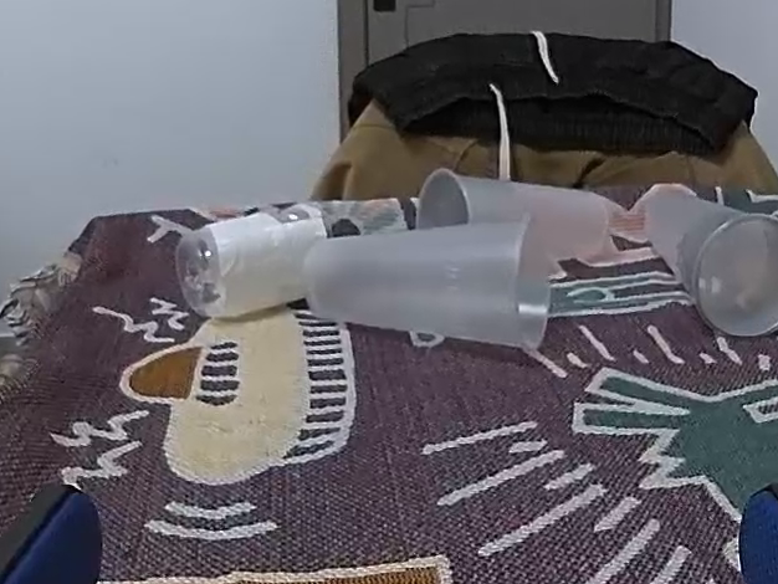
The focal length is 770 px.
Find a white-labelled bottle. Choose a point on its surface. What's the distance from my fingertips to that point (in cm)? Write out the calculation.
Where the fingertips would meet: pixel (414, 463), depth ≈ 13.1 cm
White-labelled bottle: pixel (242, 259), depth ≈ 51.0 cm
Forward = object depth - fingertip depth = 51.0 - 13.1 = 37.9 cm
Right of the fingertips ≈ -11.7 cm
Down from the fingertips ≈ -3.8 cm
Total distance = √(forward² + right² + down²) = √(37.9² + (-11.7)² + (-3.8)²) = 39.8 cm
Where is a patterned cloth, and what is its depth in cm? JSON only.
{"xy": [410, 520], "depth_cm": 33.1}
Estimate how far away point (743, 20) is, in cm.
160.0
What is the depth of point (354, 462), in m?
0.373
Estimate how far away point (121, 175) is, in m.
1.845
